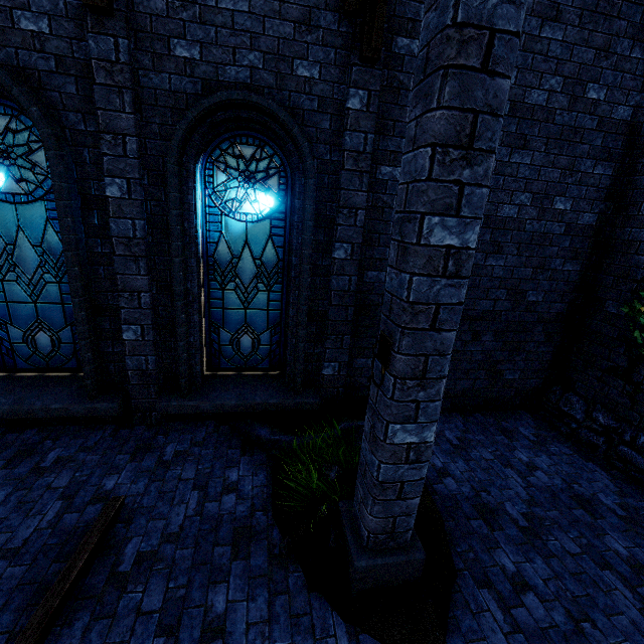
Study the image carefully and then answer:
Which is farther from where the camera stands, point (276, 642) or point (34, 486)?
point (34, 486)

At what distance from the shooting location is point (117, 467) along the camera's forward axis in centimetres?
431

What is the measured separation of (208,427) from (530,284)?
19.7 feet

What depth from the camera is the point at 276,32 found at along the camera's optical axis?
3881 millimetres

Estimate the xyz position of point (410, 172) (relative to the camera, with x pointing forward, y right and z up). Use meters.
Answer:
(2.19, 0.60, 1.02)

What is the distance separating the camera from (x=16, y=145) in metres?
4.11

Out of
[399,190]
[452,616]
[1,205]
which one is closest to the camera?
[399,190]

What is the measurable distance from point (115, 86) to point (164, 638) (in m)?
5.56

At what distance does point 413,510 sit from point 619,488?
4.00m

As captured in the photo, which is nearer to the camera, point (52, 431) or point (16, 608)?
point (16, 608)

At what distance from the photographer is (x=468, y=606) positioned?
10.1ft

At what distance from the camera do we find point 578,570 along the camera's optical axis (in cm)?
349

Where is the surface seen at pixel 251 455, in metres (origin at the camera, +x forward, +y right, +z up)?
(4.72, -1.04, -1.96)

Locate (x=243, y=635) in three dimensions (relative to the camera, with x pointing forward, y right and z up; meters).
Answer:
(2.72, -0.67, -2.65)

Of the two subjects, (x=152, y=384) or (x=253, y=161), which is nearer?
(x=253, y=161)

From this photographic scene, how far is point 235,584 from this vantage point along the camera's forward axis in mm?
3086

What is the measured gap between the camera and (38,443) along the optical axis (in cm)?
461

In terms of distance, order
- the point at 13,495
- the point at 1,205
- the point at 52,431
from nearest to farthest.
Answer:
the point at 13,495
the point at 1,205
the point at 52,431

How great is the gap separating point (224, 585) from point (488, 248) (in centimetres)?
565

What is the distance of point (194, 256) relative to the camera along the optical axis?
454 cm

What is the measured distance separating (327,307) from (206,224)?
2193mm

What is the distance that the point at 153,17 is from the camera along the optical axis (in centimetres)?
364

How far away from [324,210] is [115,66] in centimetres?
289
